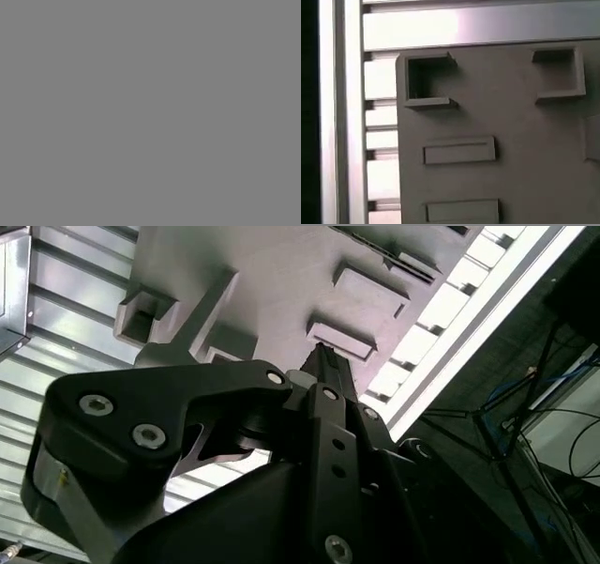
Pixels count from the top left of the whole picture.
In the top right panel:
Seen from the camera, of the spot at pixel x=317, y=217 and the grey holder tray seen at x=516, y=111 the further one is the spot at pixel x=317, y=217.
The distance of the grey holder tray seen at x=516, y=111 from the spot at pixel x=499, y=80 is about 0.028 metres.
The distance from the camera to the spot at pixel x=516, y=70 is 0.310 metres.
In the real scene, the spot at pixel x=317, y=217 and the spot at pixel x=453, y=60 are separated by 1.021 metres, point to point.
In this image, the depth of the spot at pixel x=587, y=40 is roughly 0.308 metres.
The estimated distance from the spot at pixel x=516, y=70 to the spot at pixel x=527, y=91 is 0.019 metres.
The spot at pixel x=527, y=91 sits 0.307 metres from the camera.
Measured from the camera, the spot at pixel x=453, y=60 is 0.305 metres away.
